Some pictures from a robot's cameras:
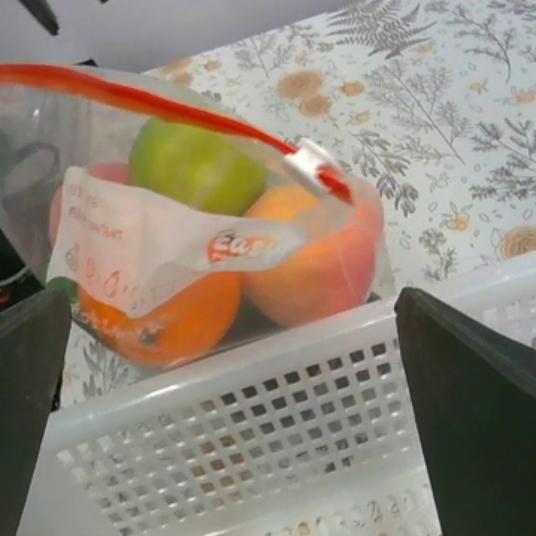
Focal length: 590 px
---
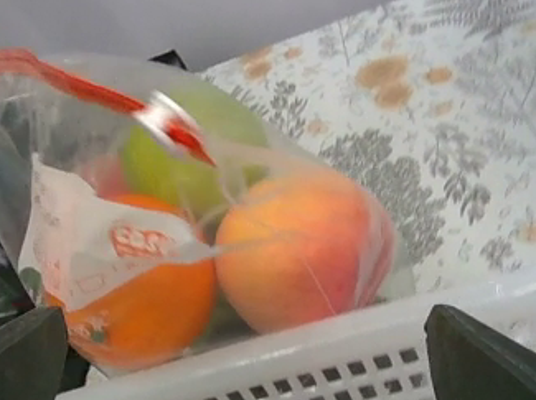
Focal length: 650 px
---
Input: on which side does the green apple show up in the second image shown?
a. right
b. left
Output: b
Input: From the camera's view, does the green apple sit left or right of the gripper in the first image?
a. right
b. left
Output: b
